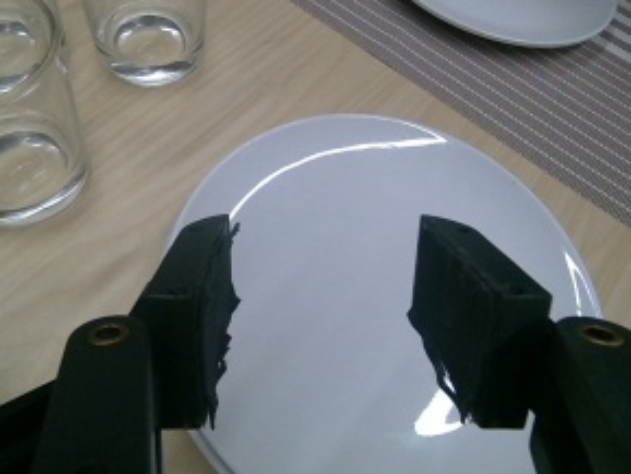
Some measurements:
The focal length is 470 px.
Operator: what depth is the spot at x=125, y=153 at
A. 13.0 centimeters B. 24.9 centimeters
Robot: B. 24.9 centimeters
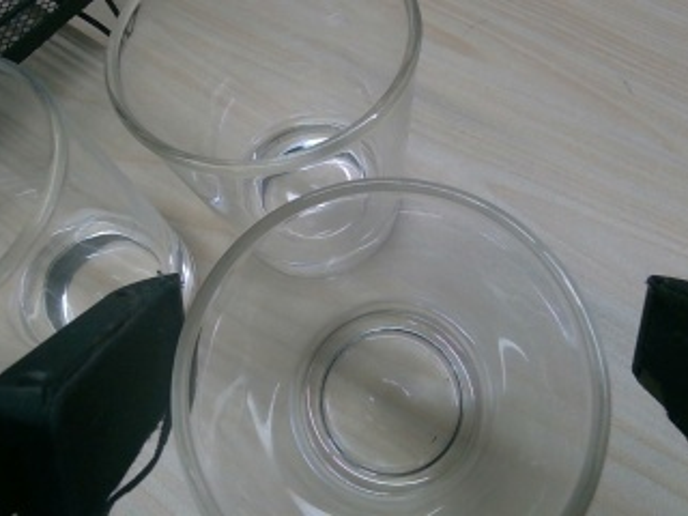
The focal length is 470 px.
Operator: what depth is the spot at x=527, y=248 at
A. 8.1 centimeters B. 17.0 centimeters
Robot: B. 17.0 centimeters
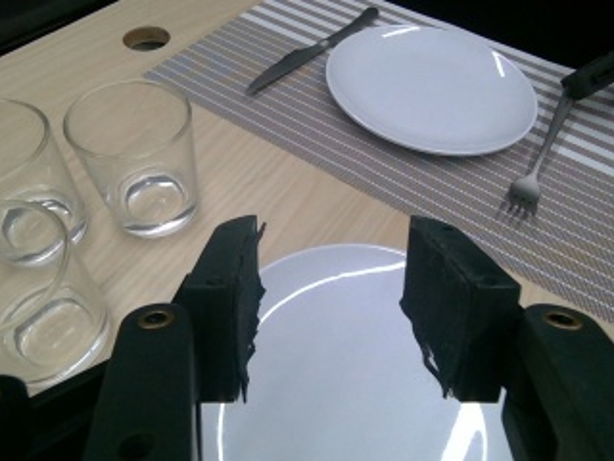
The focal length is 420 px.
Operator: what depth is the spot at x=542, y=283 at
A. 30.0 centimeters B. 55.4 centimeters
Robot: A. 30.0 centimeters
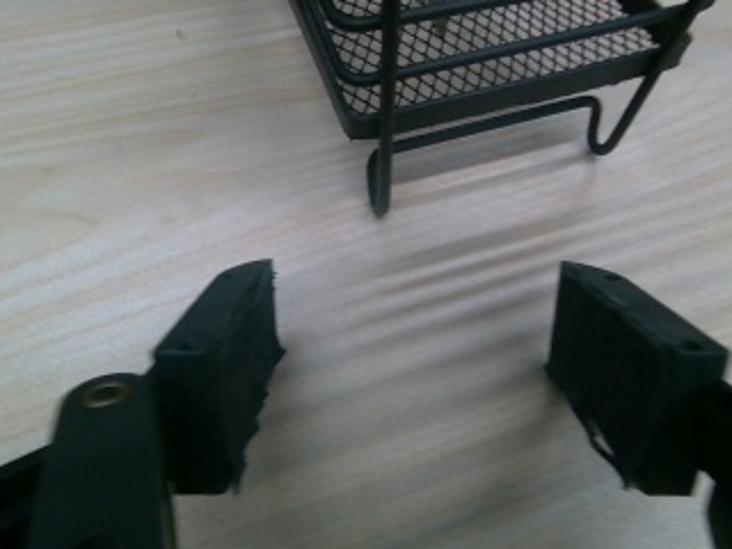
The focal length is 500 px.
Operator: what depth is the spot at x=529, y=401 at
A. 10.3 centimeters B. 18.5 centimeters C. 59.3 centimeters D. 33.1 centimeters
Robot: A. 10.3 centimeters
